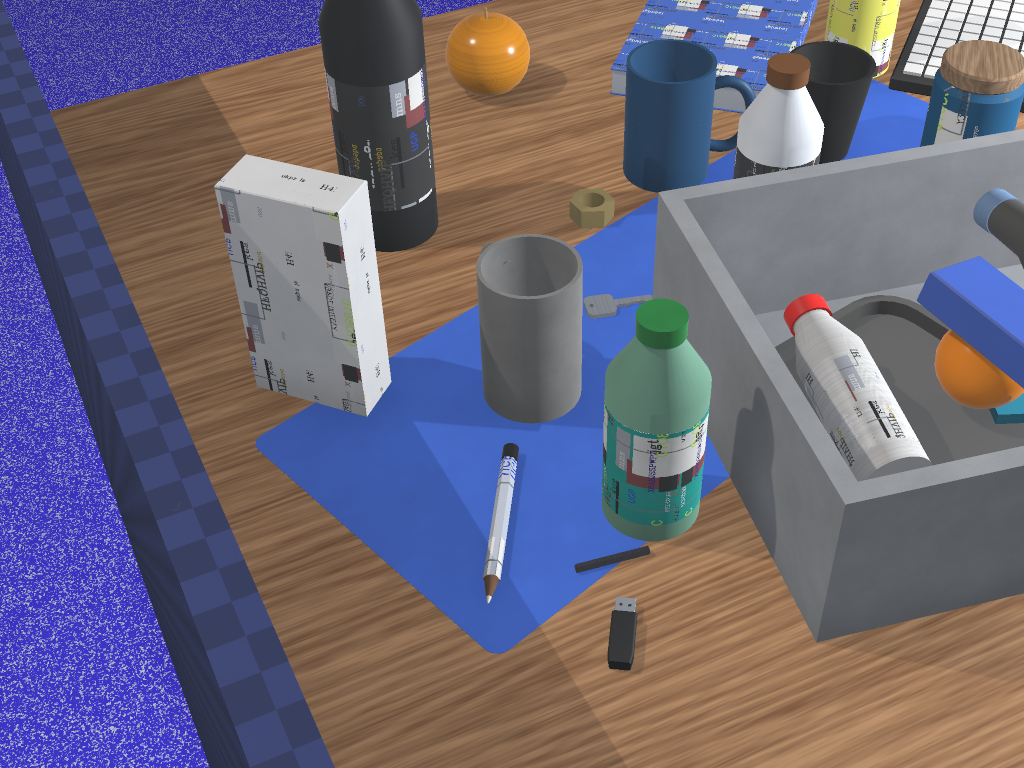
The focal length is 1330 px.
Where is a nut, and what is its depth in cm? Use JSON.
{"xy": [591, 208], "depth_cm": 108.1}
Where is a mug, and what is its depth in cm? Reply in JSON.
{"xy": [530, 327], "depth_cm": 86.4}
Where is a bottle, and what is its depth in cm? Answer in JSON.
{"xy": [851, 394], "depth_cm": 83.4}
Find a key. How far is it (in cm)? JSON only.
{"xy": [609, 304], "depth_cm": 101.0}
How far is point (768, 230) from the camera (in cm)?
94.6
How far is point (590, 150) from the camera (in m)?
1.175
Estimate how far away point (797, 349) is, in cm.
88.3
